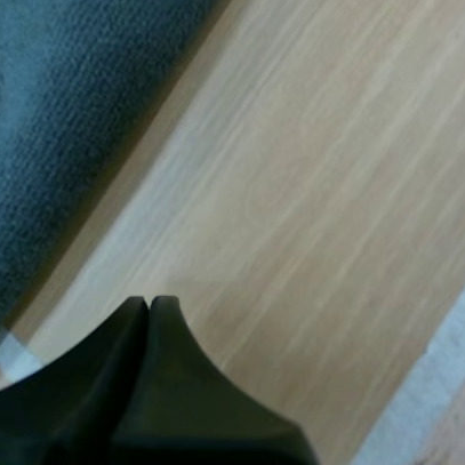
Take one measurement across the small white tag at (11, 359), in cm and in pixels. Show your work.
Real size ≈ 1.2 cm
Opposite edges: (0, 371), (24, 346)
Apparent size = √((24 − 0)² + (371 − 346)²) = 35 px
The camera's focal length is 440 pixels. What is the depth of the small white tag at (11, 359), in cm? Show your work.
Distance = focal length × real size / apparent size = 440 × 1.2 / 35 = 15.1 cm
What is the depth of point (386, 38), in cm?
13.7
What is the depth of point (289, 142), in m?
0.139
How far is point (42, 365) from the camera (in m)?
0.148
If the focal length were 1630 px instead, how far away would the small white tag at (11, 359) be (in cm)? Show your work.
Distance = focal length × real size / apparent size = 1630 × 1.2 / 35 = 55.9 cm
